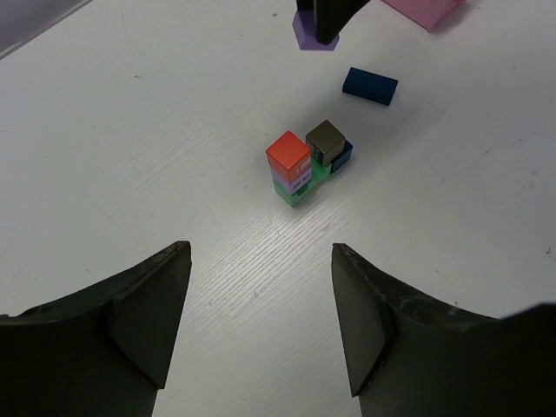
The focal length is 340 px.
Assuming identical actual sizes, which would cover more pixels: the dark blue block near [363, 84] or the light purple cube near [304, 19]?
the light purple cube
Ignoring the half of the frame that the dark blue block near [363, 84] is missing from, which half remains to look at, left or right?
right
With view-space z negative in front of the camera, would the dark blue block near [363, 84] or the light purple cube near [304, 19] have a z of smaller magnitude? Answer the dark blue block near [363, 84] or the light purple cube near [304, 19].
the light purple cube
